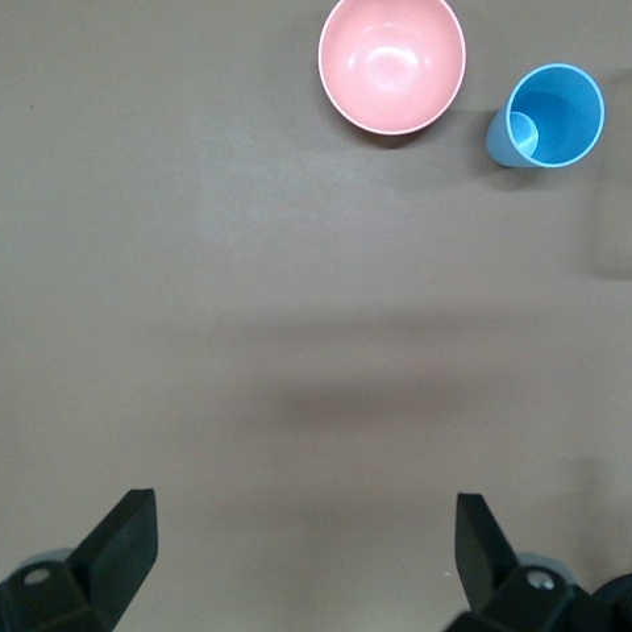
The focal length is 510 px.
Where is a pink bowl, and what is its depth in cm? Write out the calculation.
Pixel: (391, 55)
Endpoints: (319, 67), (464, 67)
Apparent size = 464 - 319 = 145 px
Real size: about 13.4 cm
Depth = focal length * real size / apparent size = 510 * 13.4 / 145 = 47.1 cm
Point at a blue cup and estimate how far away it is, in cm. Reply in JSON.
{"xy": [549, 124], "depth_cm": 49.8}
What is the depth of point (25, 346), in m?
0.55
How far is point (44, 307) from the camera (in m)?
0.55
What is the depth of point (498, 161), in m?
0.53
